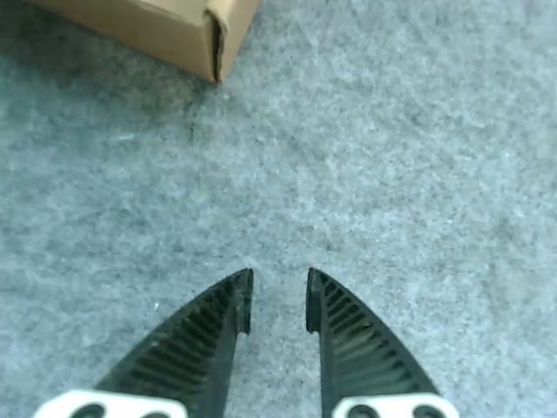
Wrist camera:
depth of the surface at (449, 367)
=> 14.0 centimeters
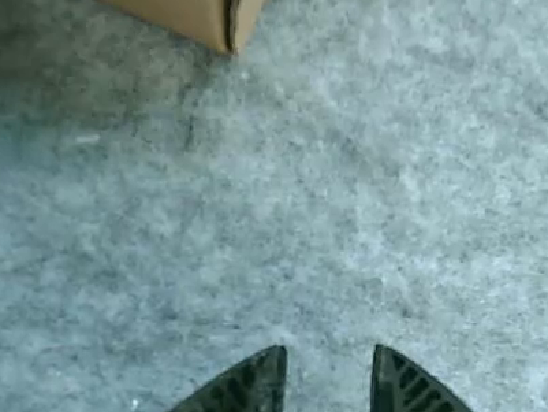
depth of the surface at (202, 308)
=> 13.3 centimeters
